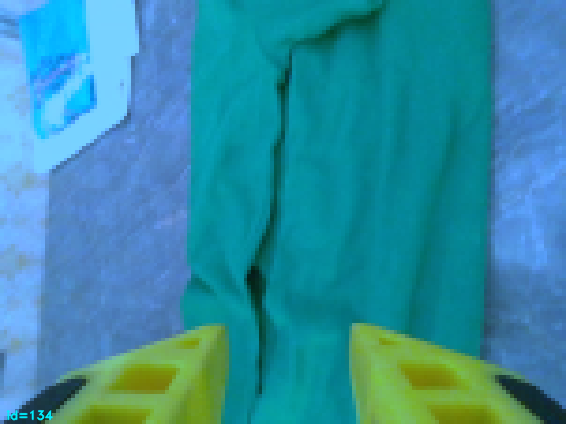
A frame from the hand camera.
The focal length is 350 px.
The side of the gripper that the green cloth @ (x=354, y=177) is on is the right.
